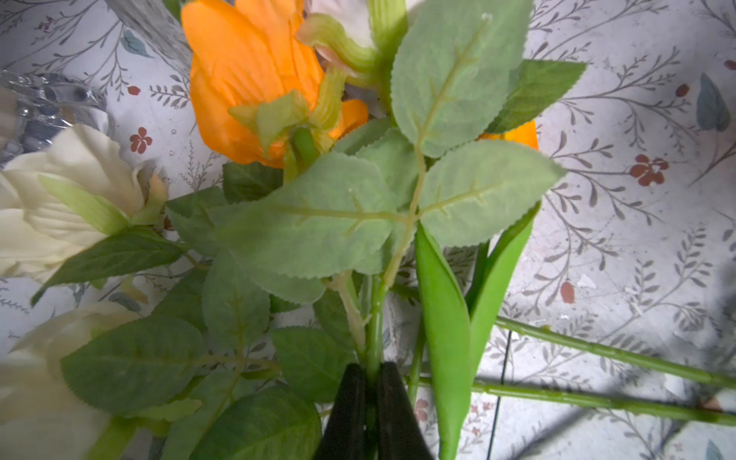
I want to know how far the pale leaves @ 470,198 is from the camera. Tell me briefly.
Estimated at 93 millimetres.

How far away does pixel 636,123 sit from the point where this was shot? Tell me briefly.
Roughly 145 millimetres.

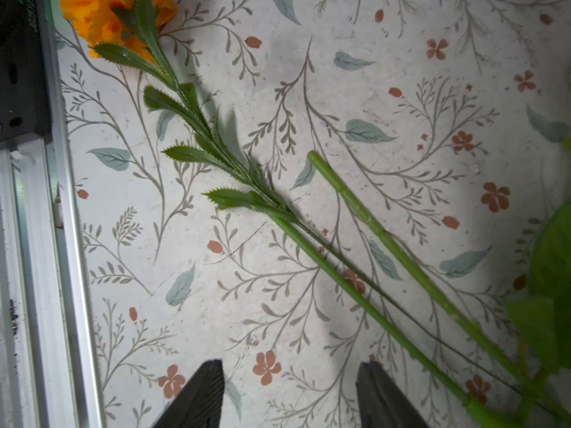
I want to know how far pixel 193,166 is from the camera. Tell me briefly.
Estimated at 189 millimetres.

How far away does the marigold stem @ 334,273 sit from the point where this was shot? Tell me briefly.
Roughly 162 millimetres.

